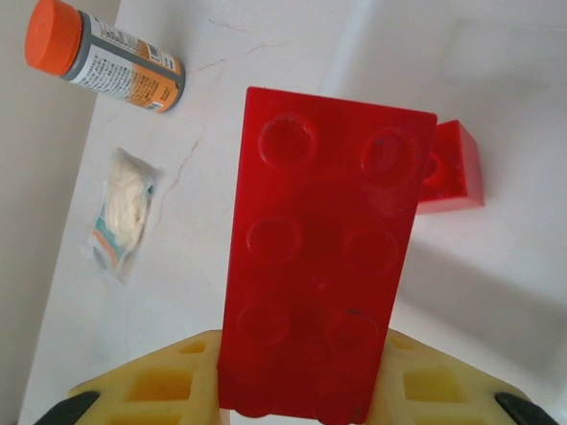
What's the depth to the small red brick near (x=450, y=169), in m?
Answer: 0.149
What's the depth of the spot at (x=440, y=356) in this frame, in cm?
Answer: 7.2
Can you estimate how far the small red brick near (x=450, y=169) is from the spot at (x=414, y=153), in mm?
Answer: 96
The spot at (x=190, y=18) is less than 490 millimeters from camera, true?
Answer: yes
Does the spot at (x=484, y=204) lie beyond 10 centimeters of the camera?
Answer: yes
